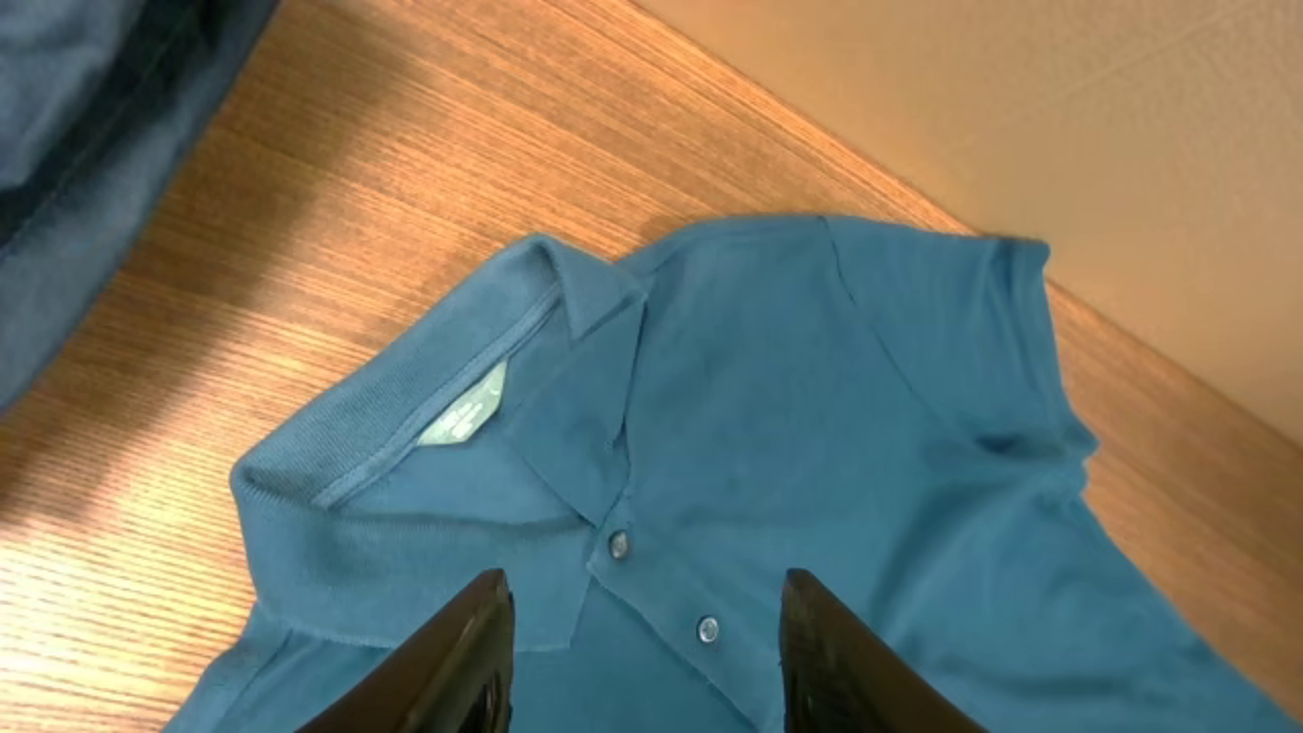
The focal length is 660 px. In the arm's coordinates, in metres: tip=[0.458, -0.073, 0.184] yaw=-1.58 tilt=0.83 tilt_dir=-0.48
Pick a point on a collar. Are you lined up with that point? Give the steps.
Collar: pixel (355, 573)
Going straight down, the gripper lands at: (432, 565)
Gap right in the image ≈ -0.029 m
Gap up in the image ≈ -0.002 m
Image right, in the arm's axes = (cos(yaw), sin(yaw)) = (cos(-1.58), sin(-1.58)) = (-0.009, -1.000)
Image up, in the arm's axes = (-sin(yaw), cos(yaw)) = (1.000, -0.009)
Move = gap right × image right + gap up × image up = -0.029 × (-0.009, -1.000) + (-0.002) × (1.000, -0.009) = (-0.002, 0.029) m
Target = tip + move = (0.458, -0.073) + (-0.002, 0.029) = (0.456, -0.044) m
Distance to move = √((-0.002)² + 0.029²) = 0.029 m
Lined up (within 0.02 m)? 0.029 ≥ 0.02, so no
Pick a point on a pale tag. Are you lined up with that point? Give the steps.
Pale tag: pixel (473, 408)
Going straight down, the gripper lands at: (432, 565)
Gap right in the image ≈ 0.010 m
Gap up in the image ≈ 0.064 m
Image right, in the arm's axes = (cos(yaw), sin(yaw)) = (cos(-1.58), sin(-1.58)) = (-0.009, -1.000)
Image up, in the arm's axes = (-sin(yaw), cos(yaw)) = (1.000, -0.009)
Move = gap right × image right + gap up × image up = 0.010 × (-0.009, -1.000) + 0.064 × (1.000, -0.009) = (0.064, -0.011) m
Target = tip + move = (0.458, -0.073) + (0.064, -0.011) = (0.522, -0.084) m
Distance to move = √(0.064² + (-0.011)²) = 0.065 m
Lined up (within 0.02 m)? 0.065 ≥ 0.02, so no
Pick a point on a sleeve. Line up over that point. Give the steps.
Sleeve: pixel (947, 288)
Going straight down, the gripper lands at: (432, 565)
Gap right in the image ≈ 0.307 m
Gap up in the image ≈ 0.172 m
Image right, in the arm's axes = (cos(yaw), sin(yaw)) = (cos(-1.58), sin(-1.58)) = (-0.009, -1.000)
Image up, in the arm's axes = (-sin(yaw), cos(yaw)) = (1.000, -0.009)
Move = gap right × image right + gap up × image up = 0.307 × (-0.009, -1.000) + 0.172 × (1.000, -0.009) = (0.169, -0.309) m
Target = tip + move = (0.458, -0.073) + (0.169, -0.309) = (0.627, -0.382) m
Distance to move = √(0.169² + (-0.309)²) = 0.352 m
Lined up before the move (within 0.02 m)? 0.352 ≥ 0.02, so no
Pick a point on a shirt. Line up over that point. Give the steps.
Shirt: pixel (784, 408)
Going straight down, the gripper lands at: (432, 565)
Gap right in the image ≈ 0.174 m
Gap up in the image ≈ 0.081 m
Image right, in the arm's axes = (cos(yaw), sin(yaw)) = (cos(-1.58), sin(-1.58)) = (-0.009, -1.000)
Image up, in the arm's axes = (-sin(yaw), cos(yaw)) = (1.000, -0.009)
Move = gap right × image right + gap up × image up = 0.174 × (-0.009, -1.000) + 0.081 × (1.000, -0.009) = (0.079, -0.175) m
Target = tip + move = (0.458, -0.073) + (0.079, -0.175) = (0.537, -0.248) m
Distance to move = √(0.079² + (-0.175)²) = 0.192 m
Lined up before the move (within 0.02 m)? 0.192 ≥ 0.02, so no
